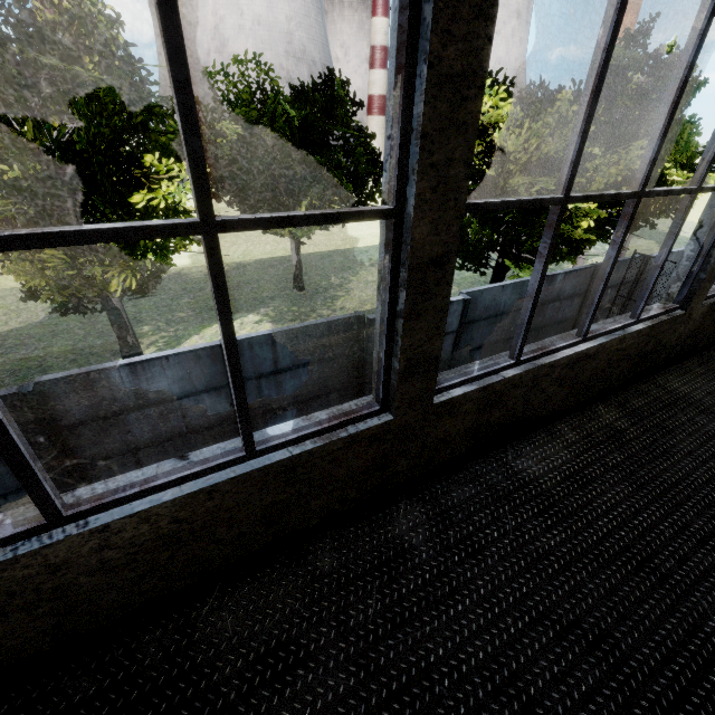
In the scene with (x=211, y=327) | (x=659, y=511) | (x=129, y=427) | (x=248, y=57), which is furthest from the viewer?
(x=248, y=57)

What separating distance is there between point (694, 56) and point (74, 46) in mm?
10177

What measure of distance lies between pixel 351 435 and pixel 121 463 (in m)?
6.46

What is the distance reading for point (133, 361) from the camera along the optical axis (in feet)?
19.8

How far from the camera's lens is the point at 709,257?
389 cm

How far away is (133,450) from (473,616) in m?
6.73

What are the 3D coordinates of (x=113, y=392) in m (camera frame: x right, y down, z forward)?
(-4.17, 0.60, 6.10)

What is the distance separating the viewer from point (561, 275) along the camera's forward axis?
427 inches

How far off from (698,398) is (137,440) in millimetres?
8634

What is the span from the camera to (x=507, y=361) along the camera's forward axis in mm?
3014

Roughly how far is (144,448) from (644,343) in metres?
8.07

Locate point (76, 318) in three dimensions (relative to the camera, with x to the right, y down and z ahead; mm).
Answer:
(-12446, -1707, 15836)

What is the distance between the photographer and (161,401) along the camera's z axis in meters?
6.59

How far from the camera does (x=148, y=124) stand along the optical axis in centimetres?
719

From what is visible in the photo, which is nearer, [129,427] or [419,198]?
[419,198]

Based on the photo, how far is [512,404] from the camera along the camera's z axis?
10.5 ft

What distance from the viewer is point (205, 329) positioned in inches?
601

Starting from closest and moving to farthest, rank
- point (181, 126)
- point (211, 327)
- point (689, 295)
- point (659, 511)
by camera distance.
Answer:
1. point (181, 126)
2. point (659, 511)
3. point (689, 295)
4. point (211, 327)

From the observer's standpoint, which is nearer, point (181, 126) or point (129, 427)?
point (181, 126)

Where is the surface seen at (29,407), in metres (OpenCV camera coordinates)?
(-4.97, 0.75, 5.42)

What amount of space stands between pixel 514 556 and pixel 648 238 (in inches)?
1609

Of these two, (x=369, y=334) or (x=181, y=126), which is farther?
(x=369, y=334)

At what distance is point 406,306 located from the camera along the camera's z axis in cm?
204
